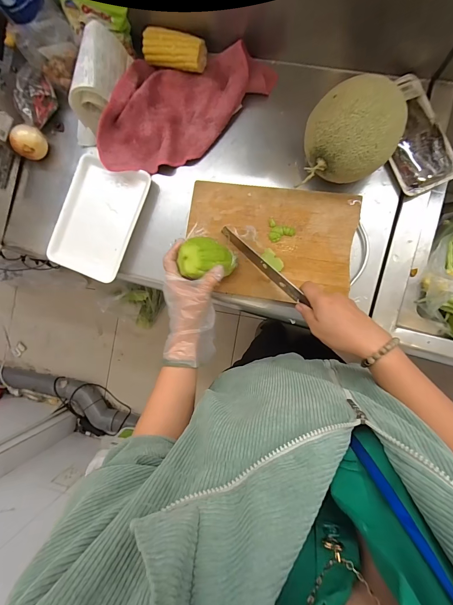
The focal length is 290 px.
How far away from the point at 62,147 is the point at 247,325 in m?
0.97

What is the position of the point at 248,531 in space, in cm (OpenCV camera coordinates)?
(1.3, 13.9, 17.7)

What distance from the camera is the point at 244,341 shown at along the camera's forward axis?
136.6 cm

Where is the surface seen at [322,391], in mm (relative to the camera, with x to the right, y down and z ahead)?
(108, 100, 329)

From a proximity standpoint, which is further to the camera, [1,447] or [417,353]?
[1,447]

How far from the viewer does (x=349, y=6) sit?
489mm

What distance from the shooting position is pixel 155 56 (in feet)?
1.75

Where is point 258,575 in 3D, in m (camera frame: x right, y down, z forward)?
(0.017, 0.146, 0.156)

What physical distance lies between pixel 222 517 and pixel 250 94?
0.65m

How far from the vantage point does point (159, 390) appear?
426 millimetres

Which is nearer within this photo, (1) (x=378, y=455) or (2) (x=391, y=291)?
(1) (x=378, y=455)

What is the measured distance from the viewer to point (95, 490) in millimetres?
256

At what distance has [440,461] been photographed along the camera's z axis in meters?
0.23

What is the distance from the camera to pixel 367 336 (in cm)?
35.5

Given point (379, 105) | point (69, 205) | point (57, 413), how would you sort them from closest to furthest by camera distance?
1. point (379, 105)
2. point (69, 205)
3. point (57, 413)

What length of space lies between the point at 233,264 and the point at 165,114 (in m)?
0.33

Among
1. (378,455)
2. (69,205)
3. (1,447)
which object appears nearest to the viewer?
(378,455)

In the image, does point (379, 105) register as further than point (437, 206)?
No

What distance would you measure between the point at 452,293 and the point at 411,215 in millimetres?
165

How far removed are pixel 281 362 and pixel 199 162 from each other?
1.315 feet

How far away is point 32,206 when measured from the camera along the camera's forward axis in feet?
2.05

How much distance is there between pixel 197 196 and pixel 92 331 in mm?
1163

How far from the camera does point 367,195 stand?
524 millimetres
